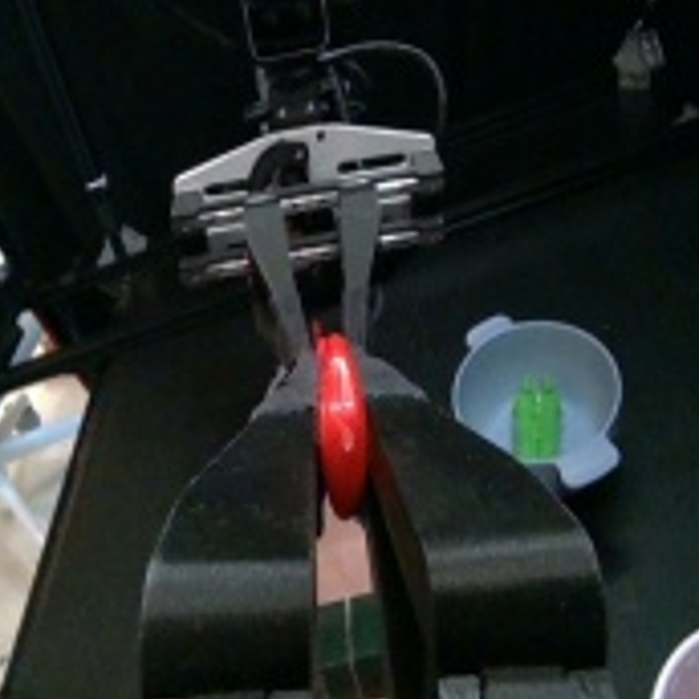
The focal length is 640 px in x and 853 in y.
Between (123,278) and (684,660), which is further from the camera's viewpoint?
(123,278)

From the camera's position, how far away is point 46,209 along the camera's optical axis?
965mm

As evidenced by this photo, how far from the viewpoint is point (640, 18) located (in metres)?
0.853

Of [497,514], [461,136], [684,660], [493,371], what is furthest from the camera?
[461,136]

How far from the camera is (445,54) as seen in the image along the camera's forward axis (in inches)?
34.61

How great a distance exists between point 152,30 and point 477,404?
1.983 feet

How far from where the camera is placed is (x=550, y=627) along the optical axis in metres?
0.075

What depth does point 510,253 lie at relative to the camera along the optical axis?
2.342 ft

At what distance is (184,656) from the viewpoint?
0.072 meters

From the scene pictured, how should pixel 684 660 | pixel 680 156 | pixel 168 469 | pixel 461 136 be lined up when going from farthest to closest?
pixel 461 136
pixel 680 156
pixel 168 469
pixel 684 660

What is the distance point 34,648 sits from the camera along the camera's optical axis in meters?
0.533

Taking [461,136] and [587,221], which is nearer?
[587,221]

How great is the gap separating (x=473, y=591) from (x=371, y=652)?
1.139 feet

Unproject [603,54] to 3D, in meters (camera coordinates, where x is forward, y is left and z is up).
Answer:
(0.881, -0.347, 0.303)

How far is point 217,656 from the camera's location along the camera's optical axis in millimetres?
72

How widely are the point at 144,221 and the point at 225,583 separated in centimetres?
96.9

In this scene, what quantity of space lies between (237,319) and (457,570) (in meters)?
0.726

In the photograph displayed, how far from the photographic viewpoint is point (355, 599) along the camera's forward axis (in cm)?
42.6

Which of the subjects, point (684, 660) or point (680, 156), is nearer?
point (684, 660)

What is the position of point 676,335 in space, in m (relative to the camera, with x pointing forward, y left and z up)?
(0.563, -0.279, 0.010)

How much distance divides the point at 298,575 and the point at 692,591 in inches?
16.27

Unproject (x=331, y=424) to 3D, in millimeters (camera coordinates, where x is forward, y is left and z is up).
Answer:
(109, 3, -9)

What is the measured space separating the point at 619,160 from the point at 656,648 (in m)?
0.480
